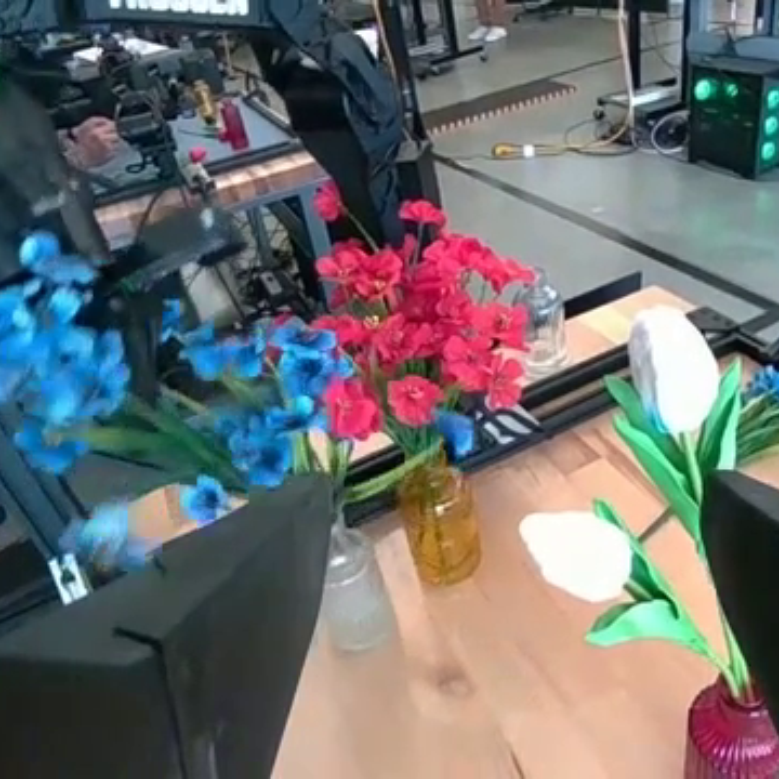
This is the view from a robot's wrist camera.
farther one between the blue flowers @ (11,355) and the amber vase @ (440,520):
the amber vase
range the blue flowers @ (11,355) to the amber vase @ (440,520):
36 centimeters
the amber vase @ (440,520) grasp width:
6 centimeters
